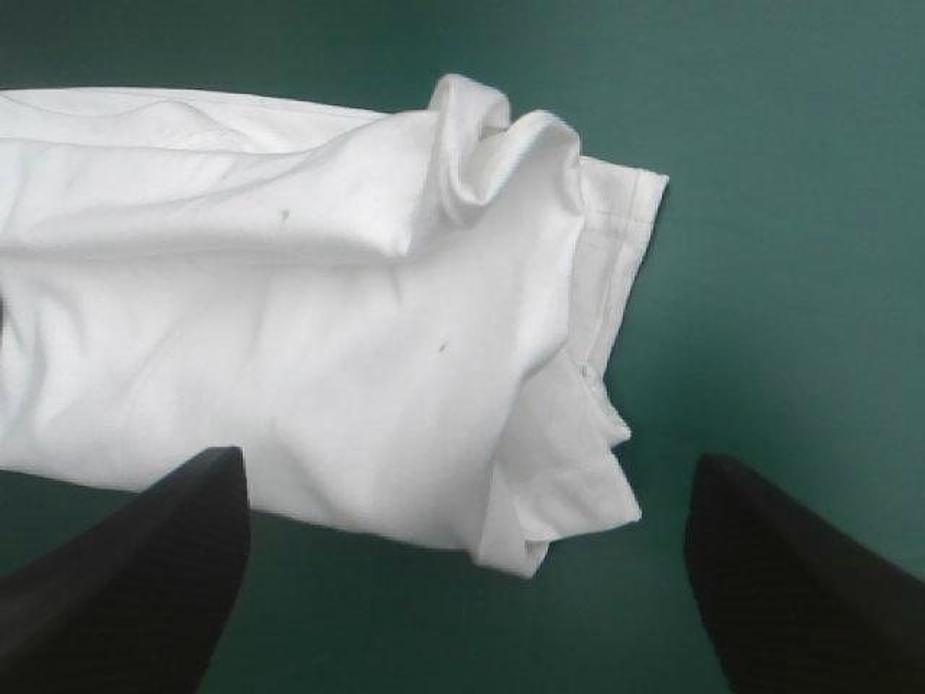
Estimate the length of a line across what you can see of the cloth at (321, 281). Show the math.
Real span ≈ 14.8 cm
Opposite edges: (303, 519), (335, 107)
Apparent span = sqrt((335 - 303)^2 + (519 - 107)^2) = 413 px
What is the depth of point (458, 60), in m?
0.26
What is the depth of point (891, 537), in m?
0.20
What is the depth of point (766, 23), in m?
0.23
